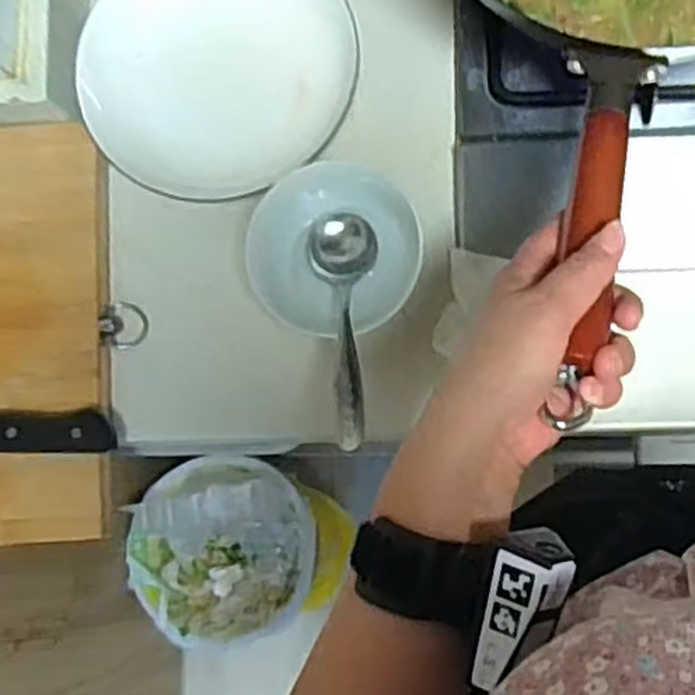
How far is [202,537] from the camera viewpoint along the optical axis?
1186 millimetres

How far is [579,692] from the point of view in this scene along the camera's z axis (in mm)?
243

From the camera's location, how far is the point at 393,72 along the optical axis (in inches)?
24.96

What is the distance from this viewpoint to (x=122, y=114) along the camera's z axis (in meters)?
0.64

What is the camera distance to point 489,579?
0.33 meters

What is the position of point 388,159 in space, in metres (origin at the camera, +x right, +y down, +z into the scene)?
(0.034, -0.133, 0.614)

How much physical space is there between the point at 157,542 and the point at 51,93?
0.77m

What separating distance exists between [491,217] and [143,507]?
0.83 meters

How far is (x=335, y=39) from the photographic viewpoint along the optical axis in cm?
62.8

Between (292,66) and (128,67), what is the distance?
0.368 feet

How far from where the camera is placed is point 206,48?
2.103ft

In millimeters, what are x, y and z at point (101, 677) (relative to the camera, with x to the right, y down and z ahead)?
(-313, 435, 1137)

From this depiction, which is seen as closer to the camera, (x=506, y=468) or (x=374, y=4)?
(x=506, y=468)

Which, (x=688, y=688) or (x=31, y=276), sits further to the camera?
(x=31, y=276)

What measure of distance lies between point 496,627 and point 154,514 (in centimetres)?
94.6

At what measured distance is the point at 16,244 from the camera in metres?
0.67

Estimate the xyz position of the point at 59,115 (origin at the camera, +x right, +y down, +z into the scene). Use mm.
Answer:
(-196, -161, 656)

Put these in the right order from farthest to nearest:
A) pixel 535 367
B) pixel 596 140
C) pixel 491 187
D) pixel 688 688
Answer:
pixel 491 187 → pixel 596 140 → pixel 535 367 → pixel 688 688

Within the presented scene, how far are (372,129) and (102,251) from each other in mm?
213

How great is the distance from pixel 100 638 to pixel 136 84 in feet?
2.55

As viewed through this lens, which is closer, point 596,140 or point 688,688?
point 688,688

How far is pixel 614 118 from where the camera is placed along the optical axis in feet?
1.41

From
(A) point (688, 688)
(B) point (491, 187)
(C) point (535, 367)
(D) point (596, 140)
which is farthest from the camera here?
(B) point (491, 187)
